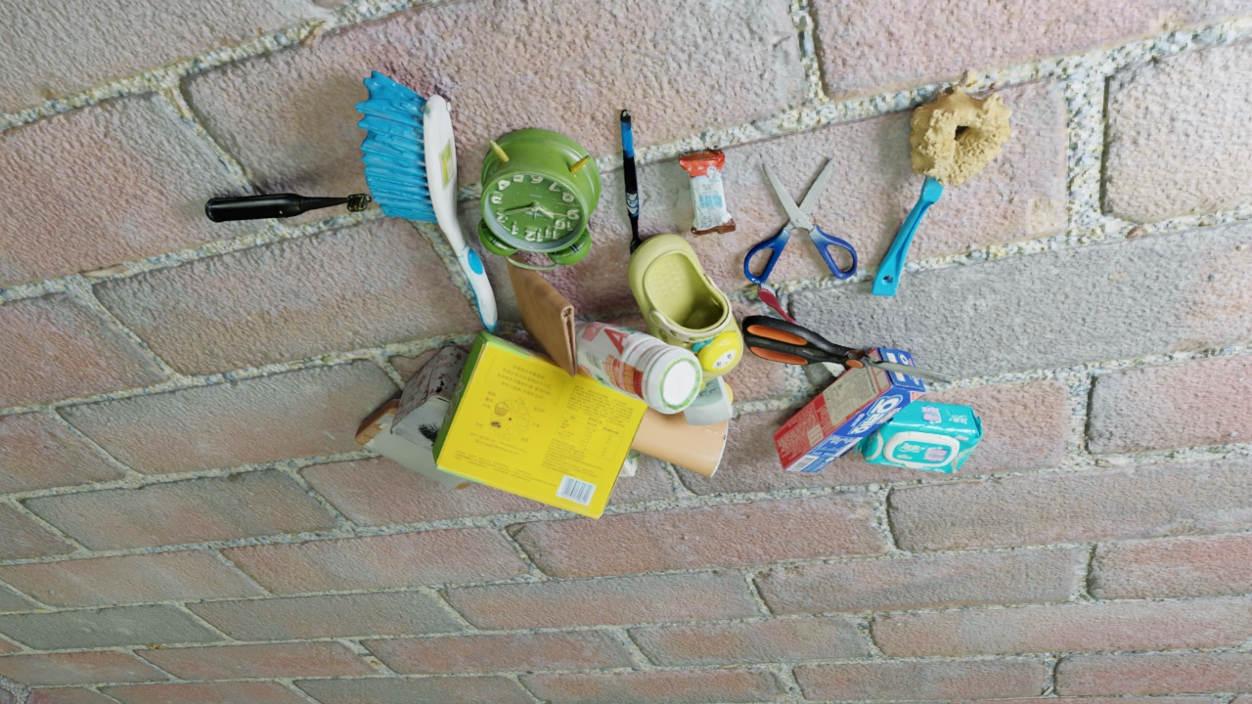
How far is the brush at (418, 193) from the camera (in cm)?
89.2
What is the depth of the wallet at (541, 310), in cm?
96.9
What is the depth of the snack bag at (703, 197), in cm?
85.7
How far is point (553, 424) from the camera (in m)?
1.01
